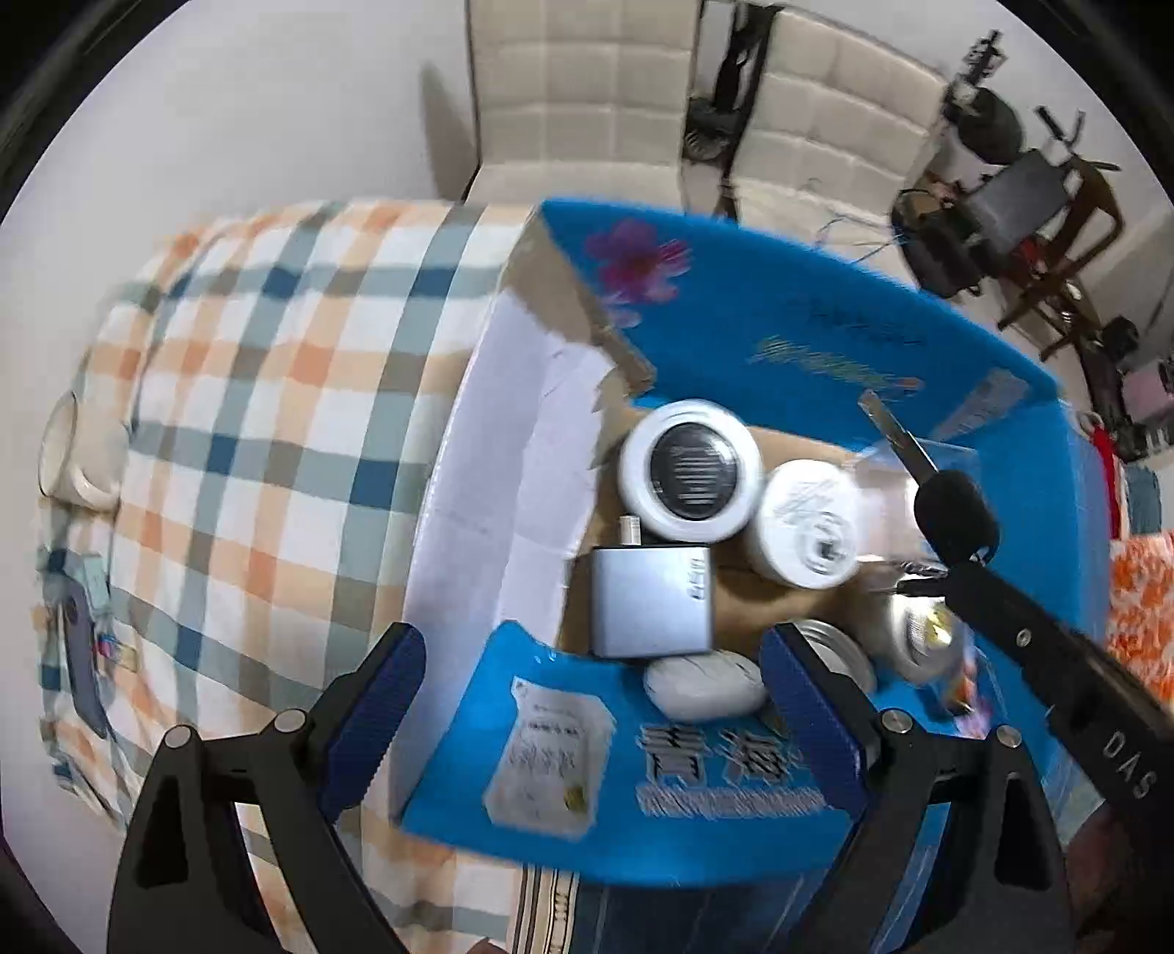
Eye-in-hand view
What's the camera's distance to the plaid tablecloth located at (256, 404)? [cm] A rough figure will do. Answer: 25 cm.
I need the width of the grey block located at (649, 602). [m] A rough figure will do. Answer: 0.06 m.
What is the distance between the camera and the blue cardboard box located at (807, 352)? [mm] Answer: 202 mm.
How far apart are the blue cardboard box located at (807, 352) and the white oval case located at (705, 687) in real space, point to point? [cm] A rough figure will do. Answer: 17 cm.
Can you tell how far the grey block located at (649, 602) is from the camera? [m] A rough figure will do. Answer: 0.20 m.
